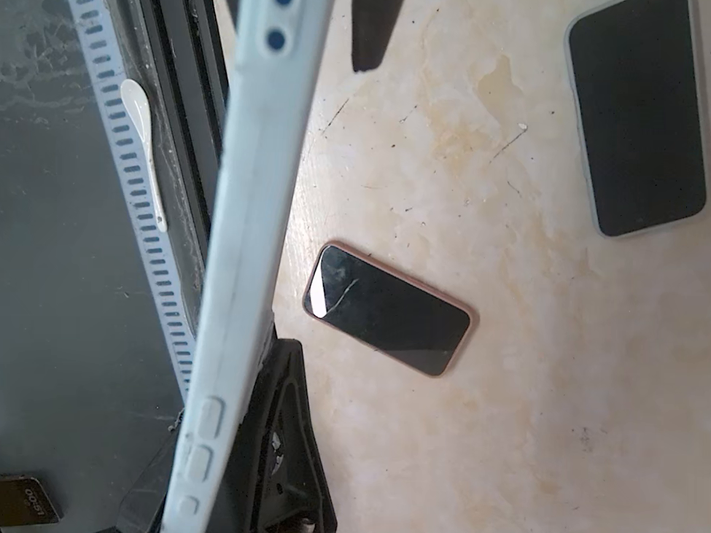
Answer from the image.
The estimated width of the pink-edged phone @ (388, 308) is 2.9 inches.
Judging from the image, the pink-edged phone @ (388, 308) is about 6.0 inches long.
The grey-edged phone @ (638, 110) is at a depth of 13.6 inches.
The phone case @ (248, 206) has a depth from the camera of 2.8 inches.
